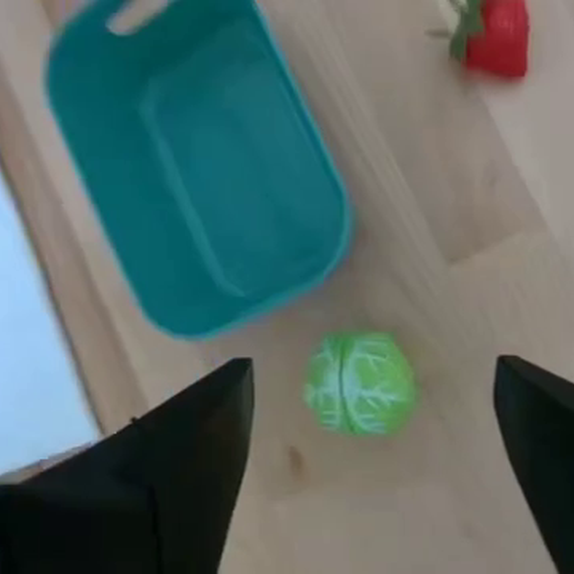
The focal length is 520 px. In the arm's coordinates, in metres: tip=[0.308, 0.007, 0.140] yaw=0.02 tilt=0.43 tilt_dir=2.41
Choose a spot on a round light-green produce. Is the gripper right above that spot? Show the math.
Round light-green produce: at (361, 385)
Where the gripper would land: (441, 309)
Gap right in the picture ≈ -0.030 m
Gap up in the picture ≈ -0.029 m
Picture right, in the arm's axes = (cos(yaw), sin(yaw)) = (cos(0.02), sin(0.02)) = (1.000, 0.020)
Picture up, in the arm's axes = (-sin(yaw), cos(yaw)) = (-0.020, 1.000)
Move = gap right * picture right + gap up * picture up = -0.030 * (1.000, 0.020) + (-0.029) * (-0.020, 1.000) = (-0.029, -0.030) m
Goal = tip + move = (0.308, 0.007) + (-0.029, -0.030) = (0.279, -0.023) m
Length of the move = sqrt((-0.029)^2 + (-0.030)^2) = 0.042 m
Lined up (within 0.02 m)? 0.042 >= 0.02, so no
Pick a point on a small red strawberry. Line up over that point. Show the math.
Small red strawberry: at (488, 47)
Where the gripper would land: (441, 309)
Gap right in the picture ≈ 0.019 m
Gap up in the picture ≈ 0.112 m
Picture right, in the arm's axes = (cos(yaw), sin(yaw)) = (cos(0.02), sin(0.02)) = (1.000, 0.020)
Picture up, in the arm's axes = (-sin(yaw), cos(yaw)) = (-0.020, 1.000)
Move = gap right * picture right + gap up * picture up = 0.019 * (1.000, 0.020) + 0.112 * (-0.020, 1.000) = (0.017, 0.112) m
Goal = tip + move = (0.308, 0.007) + (0.017, 0.112) = (0.325, 0.119) m
Length of the move = sqrt(0.017^2 + 0.112^2) = 0.113 m
Lined up before moving (within 0.02 m)? 0.113 >= 0.02, so no
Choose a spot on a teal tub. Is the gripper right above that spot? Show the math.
Teal tub: at (216, 190)
Where the gripper would land: (441, 309)
Gap right in the picture ≈ -0.118 m
Gap up in the picture ≈ 0.060 m
Picture right, in the arm's axes = (cos(yaw), sin(yaw)) = (cos(0.02), sin(0.02)) = (1.000, 0.020)
Picture up, in the arm's axes = (-sin(yaw), cos(yaw)) = (-0.020, 1.000)
Move = gap right * picture right + gap up * picture up = -0.118 * (1.000, 0.020) + 0.060 * (-0.020, 1.000) = (-0.119, 0.058) m
Goal = tip + move = (0.308, 0.007) + (-0.119, 0.058) = (0.189, 0.065) m
Length of the move = sqrt((-0.119)^2 + 0.058^2) = 0.132 m
Lined up (within 0.02 m)? 0.132 >= 0.02, so no
